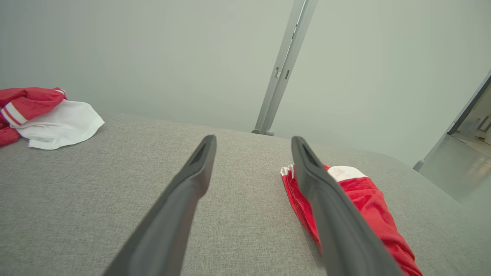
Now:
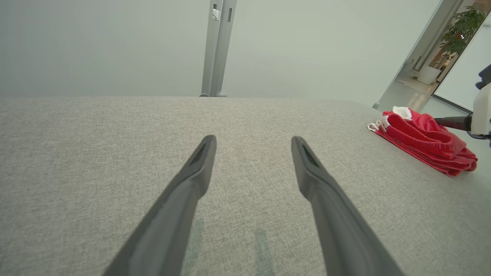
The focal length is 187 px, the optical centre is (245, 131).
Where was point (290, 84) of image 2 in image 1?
[331, 132]
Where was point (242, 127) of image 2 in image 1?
[287, 161]
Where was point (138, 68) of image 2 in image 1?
[214, 106]
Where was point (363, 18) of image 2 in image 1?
[407, 82]
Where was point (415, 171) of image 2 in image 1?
[422, 220]
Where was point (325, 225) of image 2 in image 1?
on the gripper
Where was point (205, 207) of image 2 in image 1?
[264, 200]
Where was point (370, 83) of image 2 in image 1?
[415, 140]
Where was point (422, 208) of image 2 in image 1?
[415, 244]
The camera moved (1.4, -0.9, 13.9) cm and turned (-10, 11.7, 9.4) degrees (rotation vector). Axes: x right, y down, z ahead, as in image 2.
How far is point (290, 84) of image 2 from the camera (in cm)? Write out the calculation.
Match in image 1: (331, 132)
Lens distortion: small
Without the rotation = (331, 132) rotated by (10, -11.7, -9.4) degrees = (286, 90)
Disparity in y = 90 - 84 = 6 px, too small to triangulate
Depth by eye ~ 77.9 cm
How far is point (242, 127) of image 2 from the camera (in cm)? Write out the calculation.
Match in image 1: (287, 161)
Lens distortion: small
Without the rotation = (287, 161) rotated by (10, -11.7, -9.4) degrees = (250, 124)
Disparity in x = 250 - 242 = 8 px, too small to triangulate
Depth by eye ~ 26.0 cm
